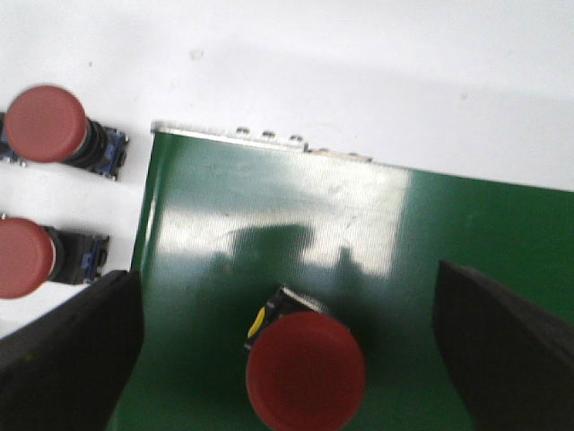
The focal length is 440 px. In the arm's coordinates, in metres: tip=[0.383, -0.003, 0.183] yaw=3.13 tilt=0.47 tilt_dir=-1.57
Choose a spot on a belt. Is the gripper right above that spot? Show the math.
Belt: pixel (360, 233)
Where the gripper would land: (281, 288)
Offset right in the picture ≈ 0.038 m
Offset up in the picture ≈ 0.027 m
Picture right, in the arm's axes = (cos(yaw), sin(yaw)) = (cos(3.13), sin(3.13)) = (-1.000, 0.012)
Picture up, in the arm's axes = (-sin(yaw), cos(yaw)) = (-0.012, -1.000)
Move = offset right × picture right + offset up × picture up = 0.038 × (-1.000, 0.012) + 0.027 × (-0.012, -1.000) = (-0.038, -0.027) m
New position = tip + move = (0.383, -0.003) + (-0.038, -0.027) = (0.345, -0.030) m
Length of the move = √((-0.038)² + (-0.027)²) = 0.047 m
Lined up (within 0.02 m)? 0.047 ≥ 0.02, so no
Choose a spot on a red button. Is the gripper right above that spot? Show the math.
Red button: pixel (306, 370)
Where the gripper would land: (281, 288)
Offset right in the picture ≈ 0.007 m
Offset up in the picture ≈ -0.020 m
Picture right, in the arm's axes = (cos(yaw), sin(yaw)) = (cos(3.13), sin(3.13)) = (-1.000, 0.012)
Picture up, in the arm's axes = (-sin(yaw), cos(yaw)) = (-0.012, -1.000)
Move = offset right × picture right + offset up × picture up = 0.007 × (-1.000, 0.012) + (-0.020) × (-0.012, -1.000) = (-0.007, 0.020) m
New position = tip + move = (0.383, -0.003) + (-0.007, 0.020) = (0.376, 0.017) m
Length of the move = √((-0.007)² + 0.020²) = 0.021 m
Lined up (within 0.02 m)? 0.021 ≥ 0.02, so no
